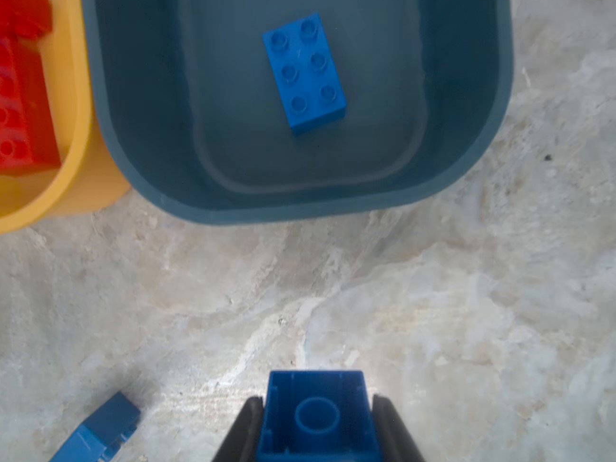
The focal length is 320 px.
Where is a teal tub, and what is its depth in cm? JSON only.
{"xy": [463, 96], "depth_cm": 14.7}
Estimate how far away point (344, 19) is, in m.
0.184
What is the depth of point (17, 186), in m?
0.195
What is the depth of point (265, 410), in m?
0.084
